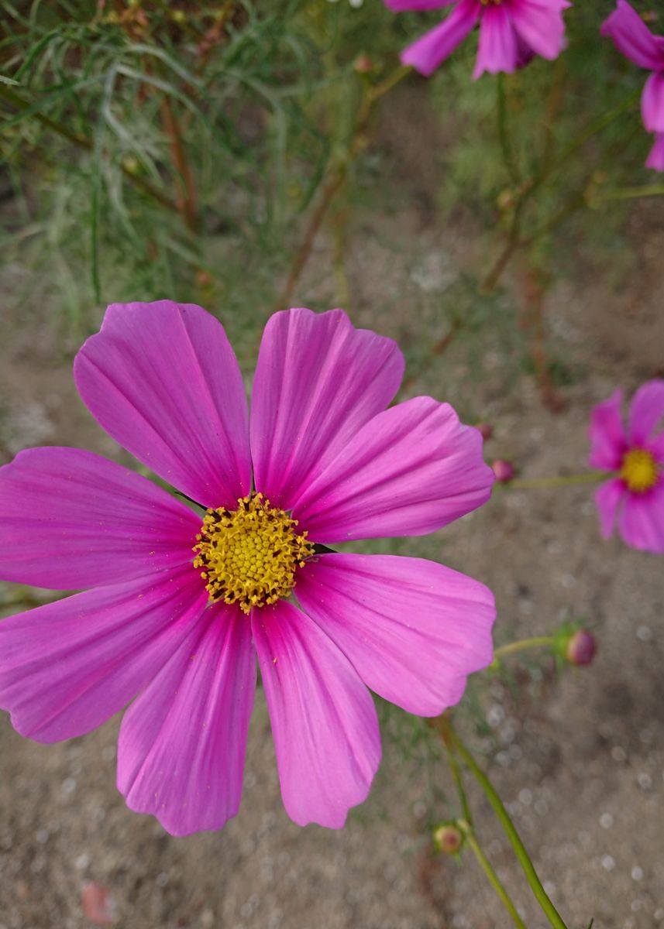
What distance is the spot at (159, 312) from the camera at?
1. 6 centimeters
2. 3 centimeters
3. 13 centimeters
3
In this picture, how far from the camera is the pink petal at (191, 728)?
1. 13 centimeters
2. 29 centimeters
1
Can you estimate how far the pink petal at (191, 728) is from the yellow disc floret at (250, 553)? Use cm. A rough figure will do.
2 centimeters.
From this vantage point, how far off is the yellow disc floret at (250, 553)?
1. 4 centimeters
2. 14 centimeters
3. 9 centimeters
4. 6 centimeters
2
